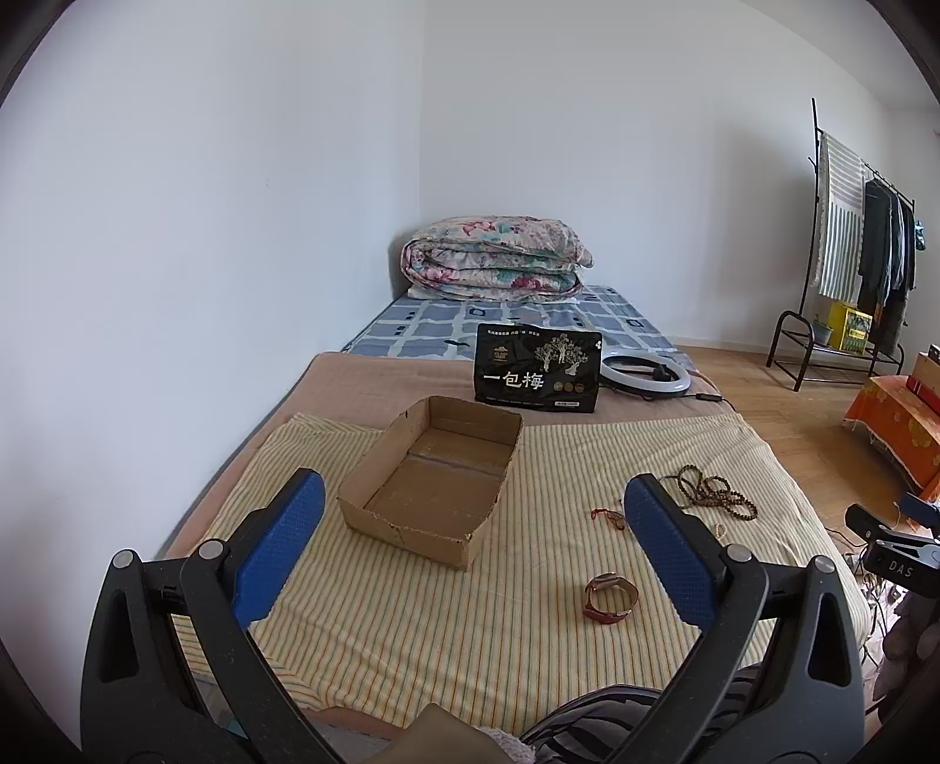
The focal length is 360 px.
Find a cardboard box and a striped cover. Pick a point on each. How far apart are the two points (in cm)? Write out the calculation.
Cardboard box: pixel (422, 492), depth: about 46.6 cm
Striped cover: pixel (370, 627), depth: about 28.8 cm
Gap in the image plane: about 10.2 cm
Depth gap = 46.6 - 28.8 = 17.8 cm
Total distance = sqrt(gap in the image plane^2 + depth gap^2) = sqrt(10.2^2 + 17.8^2) = 20.5 cm
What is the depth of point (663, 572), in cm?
7.7
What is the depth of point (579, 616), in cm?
30.2
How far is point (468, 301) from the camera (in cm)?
139.7
